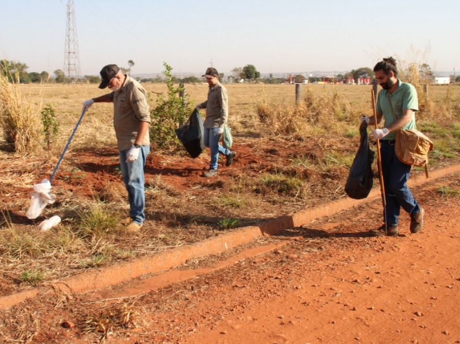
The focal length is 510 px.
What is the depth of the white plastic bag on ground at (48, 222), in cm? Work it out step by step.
Opposite edges: (39, 229), (60, 217)
Physical size ≈ 25.2 cm
Size in the image = √((60 - 39)² + (229 - 217)²) = 24 px
Depth = focal length × physical size / size in the image = 510 × 25.2 / 24 = 535.5 cm
